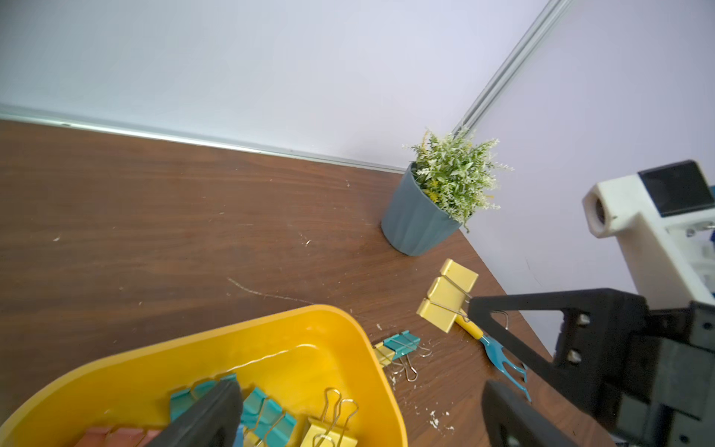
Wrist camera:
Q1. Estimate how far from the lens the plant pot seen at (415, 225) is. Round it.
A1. The depth is 0.42m.

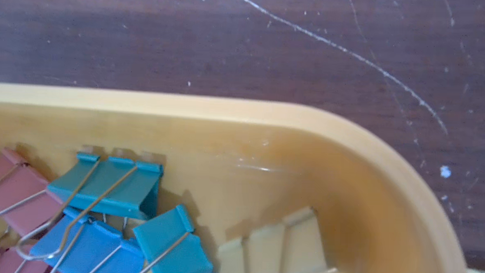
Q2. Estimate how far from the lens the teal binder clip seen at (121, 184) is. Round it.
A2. The depth is 0.14m.

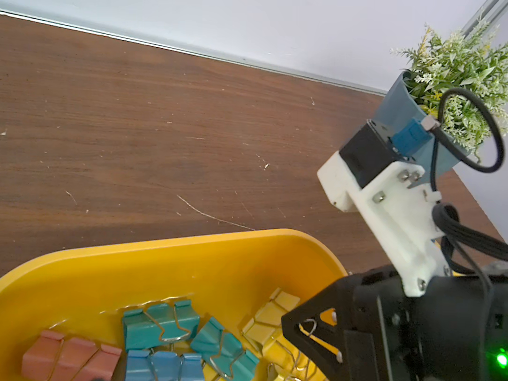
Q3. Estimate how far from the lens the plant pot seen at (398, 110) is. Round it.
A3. The depth is 0.40m.

